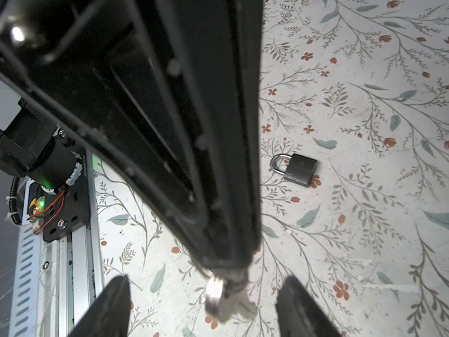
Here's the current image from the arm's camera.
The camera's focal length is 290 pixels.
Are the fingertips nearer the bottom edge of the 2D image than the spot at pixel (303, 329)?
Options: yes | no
no
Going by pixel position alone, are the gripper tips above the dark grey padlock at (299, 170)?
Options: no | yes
no
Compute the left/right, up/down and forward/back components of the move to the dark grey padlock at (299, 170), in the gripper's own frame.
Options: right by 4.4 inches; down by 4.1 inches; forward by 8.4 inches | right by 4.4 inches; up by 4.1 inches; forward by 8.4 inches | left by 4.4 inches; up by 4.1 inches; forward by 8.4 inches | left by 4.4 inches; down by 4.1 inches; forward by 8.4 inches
right by 4.4 inches; down by 4.1 inches; forward by 8.4 inches
